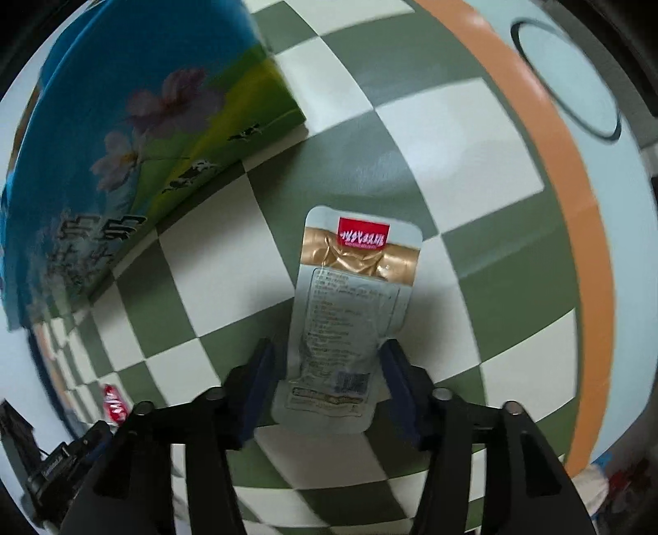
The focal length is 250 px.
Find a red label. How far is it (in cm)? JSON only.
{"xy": [362, 235], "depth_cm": 11.5}
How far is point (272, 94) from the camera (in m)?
0.078
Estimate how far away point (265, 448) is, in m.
0.148
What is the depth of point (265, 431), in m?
0.145
